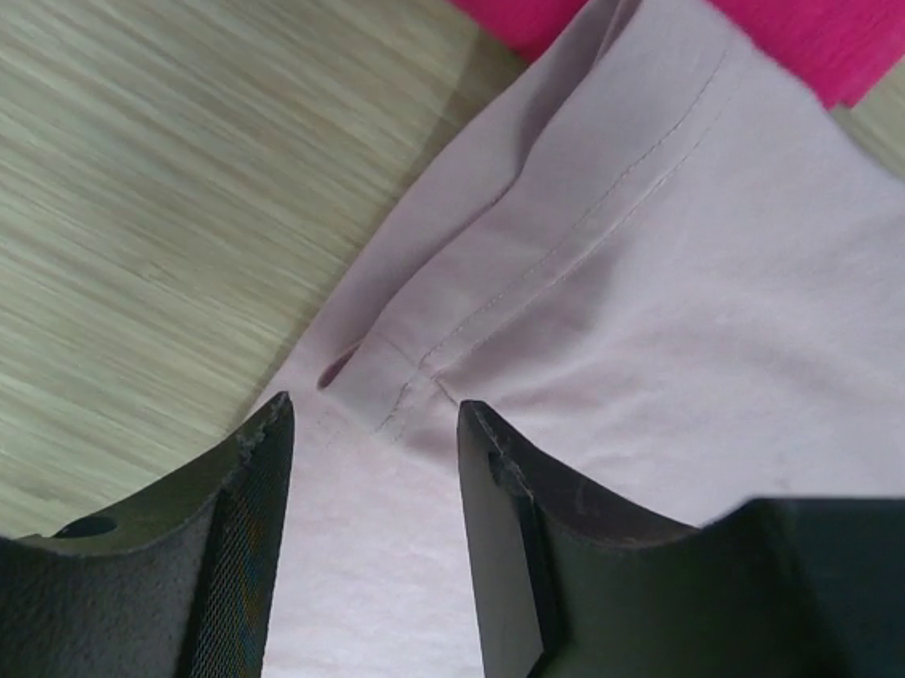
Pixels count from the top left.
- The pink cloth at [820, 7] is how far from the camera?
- 13.1cm
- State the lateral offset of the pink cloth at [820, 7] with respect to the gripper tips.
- 9.4cm right
